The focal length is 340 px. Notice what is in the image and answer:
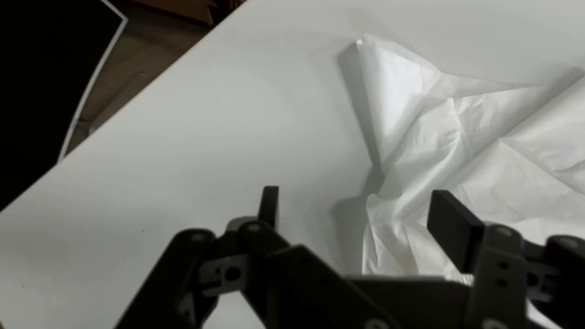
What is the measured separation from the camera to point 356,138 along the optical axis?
0.299m

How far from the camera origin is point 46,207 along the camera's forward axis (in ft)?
1.090

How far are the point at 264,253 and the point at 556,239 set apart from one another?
98 mm

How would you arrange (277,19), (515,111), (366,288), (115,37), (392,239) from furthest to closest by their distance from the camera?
1. (115,37)
2. (277,19)
3. (515,111)
4. (392,239)
5. (366,288)

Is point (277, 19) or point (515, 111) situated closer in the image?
point (515, 111)

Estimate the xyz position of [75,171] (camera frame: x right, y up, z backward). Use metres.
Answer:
(-0.217, -0.005, -0.332)

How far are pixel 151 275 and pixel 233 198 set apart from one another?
0.216 meters

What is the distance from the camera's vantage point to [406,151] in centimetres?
26.6

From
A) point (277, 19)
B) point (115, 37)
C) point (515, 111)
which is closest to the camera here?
point (515, 111)

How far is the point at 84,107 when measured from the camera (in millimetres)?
1123

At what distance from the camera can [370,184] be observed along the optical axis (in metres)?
0.294

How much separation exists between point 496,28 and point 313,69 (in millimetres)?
164

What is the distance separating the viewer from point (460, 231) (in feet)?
0.441

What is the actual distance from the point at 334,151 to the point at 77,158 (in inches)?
10.00

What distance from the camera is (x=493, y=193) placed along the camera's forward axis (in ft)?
0.894

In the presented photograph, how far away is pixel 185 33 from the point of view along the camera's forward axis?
3.633 feet

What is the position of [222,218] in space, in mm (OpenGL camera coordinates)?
(-66, -48, -309)

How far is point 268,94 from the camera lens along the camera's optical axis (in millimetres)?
315

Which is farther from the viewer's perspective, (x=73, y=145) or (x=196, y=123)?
(x=73, y=145)

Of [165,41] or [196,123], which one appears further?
[165,41]

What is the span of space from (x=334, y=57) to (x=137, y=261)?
0.868ft

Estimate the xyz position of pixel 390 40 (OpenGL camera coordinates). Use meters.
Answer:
(0.088, 0.114, -0.306)

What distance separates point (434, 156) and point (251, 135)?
16.0 centimetres
